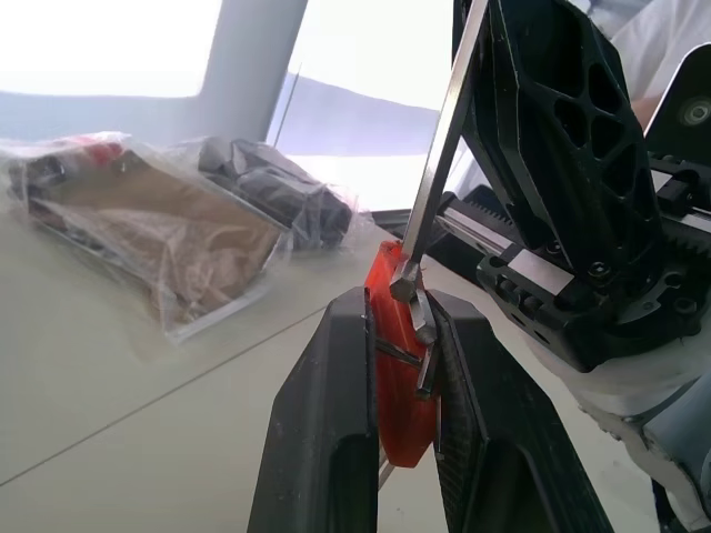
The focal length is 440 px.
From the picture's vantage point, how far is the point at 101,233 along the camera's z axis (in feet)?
1.227

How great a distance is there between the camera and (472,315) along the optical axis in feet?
0.262

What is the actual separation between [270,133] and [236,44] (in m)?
0.244

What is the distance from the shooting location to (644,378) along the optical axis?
0.131m

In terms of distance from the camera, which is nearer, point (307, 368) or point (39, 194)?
point (307, 368)

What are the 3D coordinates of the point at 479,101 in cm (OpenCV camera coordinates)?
(2.4, -3.2, 8.3)

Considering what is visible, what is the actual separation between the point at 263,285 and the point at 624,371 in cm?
34.5

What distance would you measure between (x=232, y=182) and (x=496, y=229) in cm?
47.3

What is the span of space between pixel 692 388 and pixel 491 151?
0.117 m

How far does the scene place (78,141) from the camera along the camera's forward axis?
0.457 meters

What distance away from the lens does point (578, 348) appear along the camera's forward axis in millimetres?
110

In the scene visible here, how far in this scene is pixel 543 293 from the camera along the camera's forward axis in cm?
11.0

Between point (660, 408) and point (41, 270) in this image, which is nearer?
point (660, 408)

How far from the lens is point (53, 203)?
38.5 centimetres

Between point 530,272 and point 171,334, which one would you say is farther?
point 171,334

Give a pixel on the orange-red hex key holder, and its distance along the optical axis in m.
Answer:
(399, 365), 0.084 m

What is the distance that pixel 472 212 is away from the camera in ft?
0.471

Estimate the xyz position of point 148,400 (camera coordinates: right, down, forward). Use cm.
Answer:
(-14.1, 9.1, 29.7)
